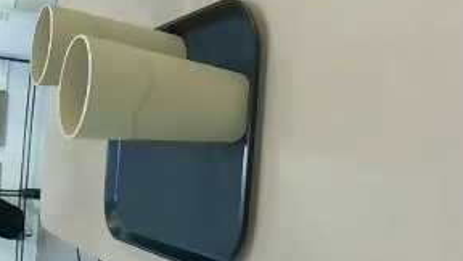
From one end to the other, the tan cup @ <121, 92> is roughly 0.165 m.
